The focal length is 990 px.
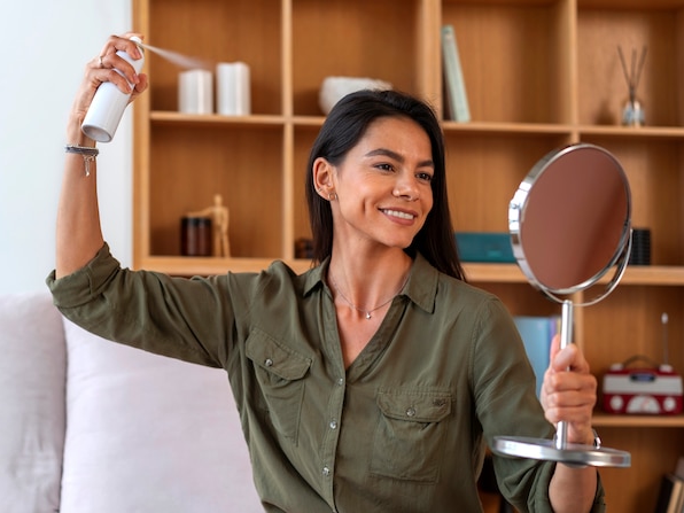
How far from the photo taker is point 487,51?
3616mm

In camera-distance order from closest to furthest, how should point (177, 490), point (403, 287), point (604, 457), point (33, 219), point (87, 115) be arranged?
point (604, 457), point (87, 115), point (403, 287), point (177, 490), point (33, 219)

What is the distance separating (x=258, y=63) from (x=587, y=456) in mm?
2732

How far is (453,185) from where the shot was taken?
359 cm

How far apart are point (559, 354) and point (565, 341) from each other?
26mm

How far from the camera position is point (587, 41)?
3.66 m

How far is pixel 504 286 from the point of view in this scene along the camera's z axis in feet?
11.9

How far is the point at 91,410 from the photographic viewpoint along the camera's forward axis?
2.28 metres

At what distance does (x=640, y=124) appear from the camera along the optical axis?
3.50m

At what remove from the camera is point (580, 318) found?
3.39 metres

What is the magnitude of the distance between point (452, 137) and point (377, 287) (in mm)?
1871

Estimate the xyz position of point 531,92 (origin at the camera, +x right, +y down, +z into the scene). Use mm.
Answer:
(697, -602, 3631)

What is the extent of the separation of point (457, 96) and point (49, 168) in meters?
1.35

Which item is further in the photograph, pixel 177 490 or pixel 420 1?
pixel 420 1

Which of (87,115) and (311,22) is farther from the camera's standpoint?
(311,22)

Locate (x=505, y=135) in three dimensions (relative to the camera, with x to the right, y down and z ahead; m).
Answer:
(0.59, -0.43, 3.56)

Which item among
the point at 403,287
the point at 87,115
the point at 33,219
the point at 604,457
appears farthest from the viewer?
the point at 33,219

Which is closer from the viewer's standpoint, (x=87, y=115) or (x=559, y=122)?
(x=87, y=115)

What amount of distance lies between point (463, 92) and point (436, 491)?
6.48ft

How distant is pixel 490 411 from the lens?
154cm

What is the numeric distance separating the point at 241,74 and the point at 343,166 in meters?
1.59

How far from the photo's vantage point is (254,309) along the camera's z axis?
178 centimetres

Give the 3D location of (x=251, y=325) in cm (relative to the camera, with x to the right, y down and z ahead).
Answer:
(-16, 12, 177)
